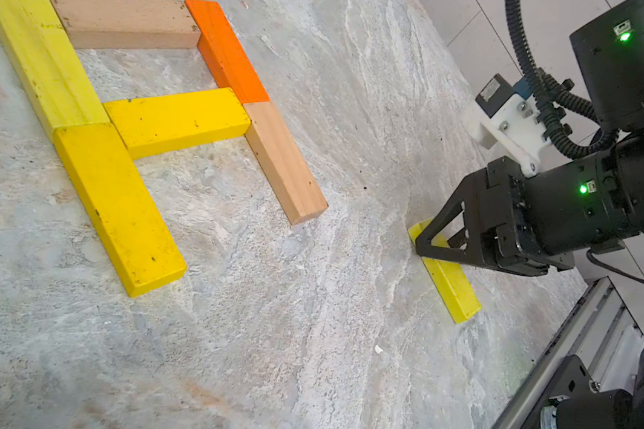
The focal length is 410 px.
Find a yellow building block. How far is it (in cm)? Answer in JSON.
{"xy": [19, 8], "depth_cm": 22.5}
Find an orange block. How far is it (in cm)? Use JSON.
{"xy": [221, 48], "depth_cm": 30.3}
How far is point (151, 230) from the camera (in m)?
0.219
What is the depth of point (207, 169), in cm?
27.0
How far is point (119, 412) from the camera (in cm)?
18.9
